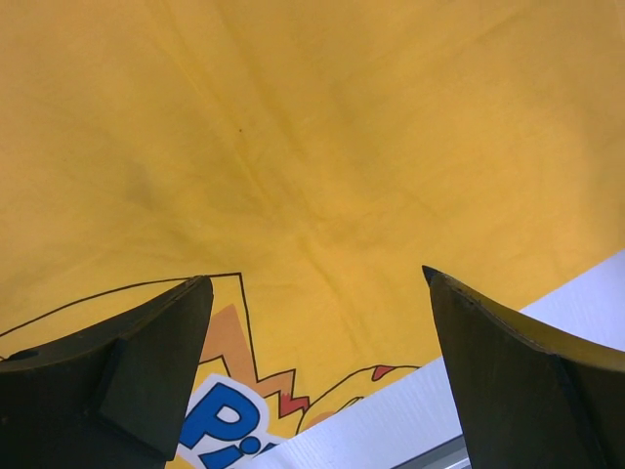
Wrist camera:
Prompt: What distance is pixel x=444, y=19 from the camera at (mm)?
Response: 217 millimetres

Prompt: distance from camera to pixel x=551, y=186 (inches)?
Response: 10 inches

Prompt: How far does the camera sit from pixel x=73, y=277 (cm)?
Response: 24 centimetres

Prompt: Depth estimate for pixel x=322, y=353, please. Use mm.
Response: 286 millimetres

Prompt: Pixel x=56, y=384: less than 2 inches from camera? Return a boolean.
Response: false

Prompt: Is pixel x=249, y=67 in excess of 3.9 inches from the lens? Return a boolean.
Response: true

